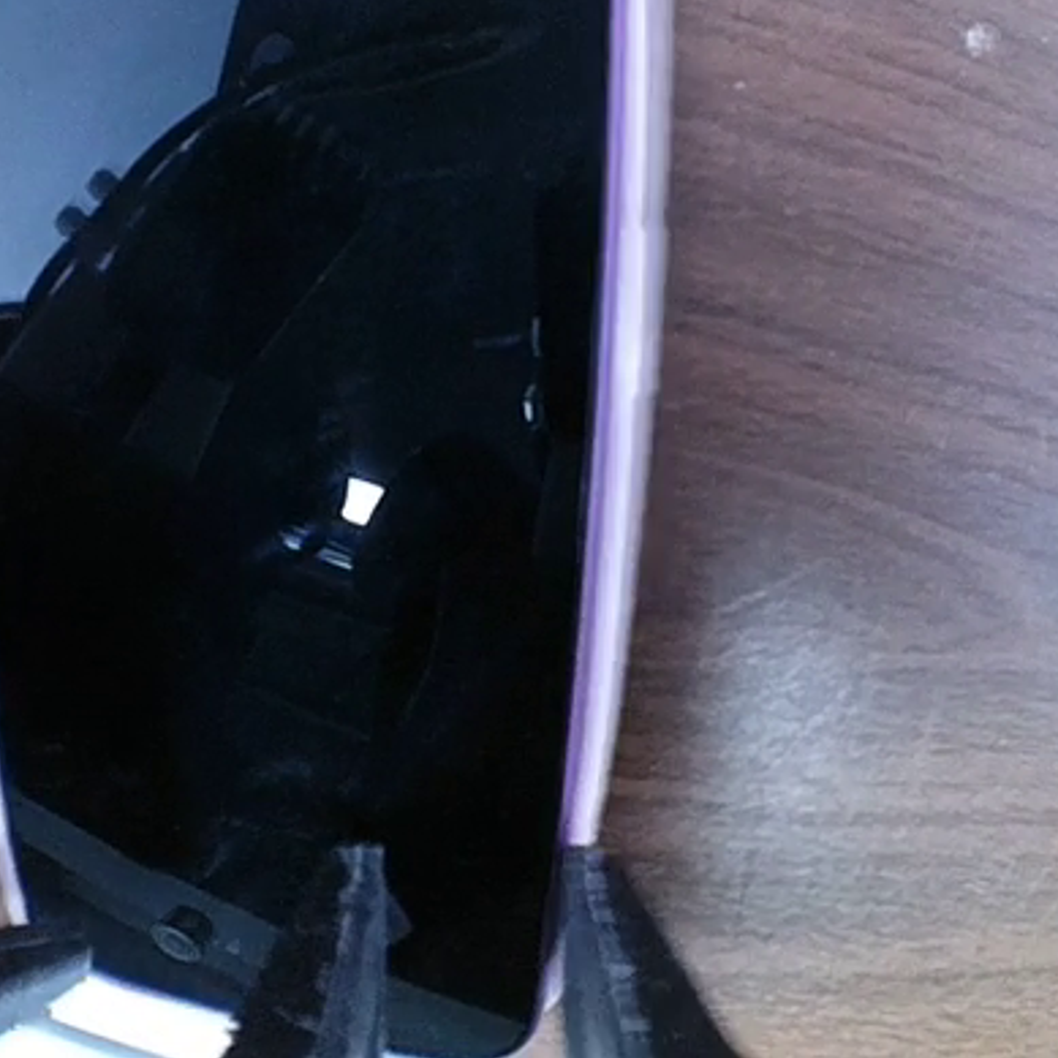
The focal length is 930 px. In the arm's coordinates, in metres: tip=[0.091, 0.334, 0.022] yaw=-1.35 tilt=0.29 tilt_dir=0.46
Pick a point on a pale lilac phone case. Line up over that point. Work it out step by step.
Pale lilac phone case: pixel (629, 300)
Where the gripper would land: (486, 888)
Gap right in the image ≈ 0.014 m
Gap up in the image ≈ 0.064 m
Image right, in the arm's axes = (cos(yaw), sin(yaw)) = (cos(-1.35), sin(-1.35)) = (0.219, -0.976)
Image up, in the arm's axes = (-sin(yaw), cos(yaw)) = (0.976, 0.219)
Move = gap right · image right + gap up · image up = 0.014 · (0.219, -0.976) + 0.064 · (0.976, 0.219) = (0.066, 0.000) m
New position = tip + move = (0.091, 0.334) + (0.066, 0.000) = (0.157, 0.334) m
Length of the move = √(0.066² + 0.000²) = 0.066 m
Already lined up (within 0.02 m)? 0.066 ≥ 0.02, so no
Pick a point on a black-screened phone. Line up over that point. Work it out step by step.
Black-screened phone: pixel (284, 384)
Where the gripper would land: (486, 888)
Gap right in the image ≈ -0.019 m
Gap up in the image ≈ 0.058 m
Image right, in the arm's axes = (cos(yaw), sin(yaw)) = (cos(-1.35), sin(-1.35)) = (0.219, -0.976)
Image up, in the arm's axes = (-sin(yaw), cos(yaw)) = (0.976, 0.219)
Move = gap right · image right + gap up · image up = -0.019 · (0.219, -0.976) + 0.058 · (0.976, 0.219) = (0.052, 0.031) m
New position = tip + move = (0.091, 0.334) + (0.052, 0.031) = (0.143, 0.365) m
Length of the move = √(0.052² + 0.031²) = 0.061 m
Already lined up (within 0.02 m)? 0.061 ≥ 0.02, so no
